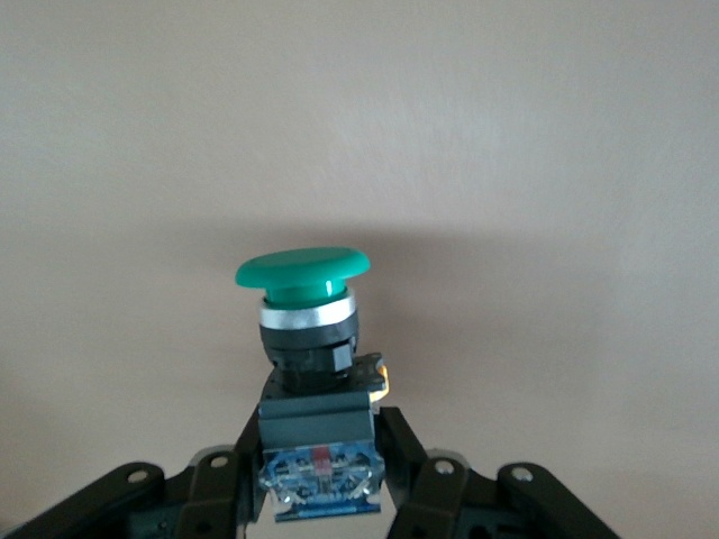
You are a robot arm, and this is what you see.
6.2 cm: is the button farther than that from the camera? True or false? true
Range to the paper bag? paper bag not found
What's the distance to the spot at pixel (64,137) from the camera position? 27.0 cm
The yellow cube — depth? not in the image
